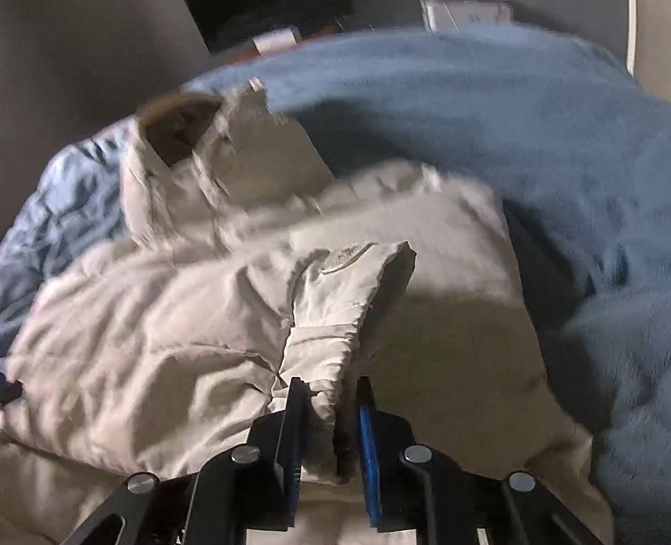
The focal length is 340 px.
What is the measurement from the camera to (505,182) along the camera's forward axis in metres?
0.298

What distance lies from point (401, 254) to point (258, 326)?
80mm

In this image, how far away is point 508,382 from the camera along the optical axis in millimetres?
149

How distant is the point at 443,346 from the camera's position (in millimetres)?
166

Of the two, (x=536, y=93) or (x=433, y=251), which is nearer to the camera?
(x=433, y=251)

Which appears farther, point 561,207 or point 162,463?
point 561,207

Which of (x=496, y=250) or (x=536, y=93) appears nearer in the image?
(x=496, y=250)

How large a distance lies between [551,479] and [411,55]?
22.64 inches

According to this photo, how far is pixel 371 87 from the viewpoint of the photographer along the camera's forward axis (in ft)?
1.446

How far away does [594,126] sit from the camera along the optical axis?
0.864 ft

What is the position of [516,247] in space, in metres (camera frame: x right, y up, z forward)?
(0.145, 0.023, 0.248)

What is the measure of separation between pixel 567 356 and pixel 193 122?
48.0cm

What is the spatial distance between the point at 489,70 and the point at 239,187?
336mm

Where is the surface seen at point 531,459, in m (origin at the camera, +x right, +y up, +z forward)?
(0.094, -0.086, 0.124)

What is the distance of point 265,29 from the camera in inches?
48.35

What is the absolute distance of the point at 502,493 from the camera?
5.8 cm

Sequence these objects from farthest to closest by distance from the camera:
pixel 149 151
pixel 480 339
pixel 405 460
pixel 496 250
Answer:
pixel 149 151, pixel 496 250, pixel 480 339, pixel 405 460

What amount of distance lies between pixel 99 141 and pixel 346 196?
33.12 inches

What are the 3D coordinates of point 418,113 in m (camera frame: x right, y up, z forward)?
(0.104, 0.201, 0.388)

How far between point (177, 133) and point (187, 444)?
388 mm

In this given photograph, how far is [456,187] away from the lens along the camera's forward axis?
26.2 cm

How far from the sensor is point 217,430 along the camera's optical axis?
146 mm

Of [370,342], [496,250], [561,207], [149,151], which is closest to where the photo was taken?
[370,342]
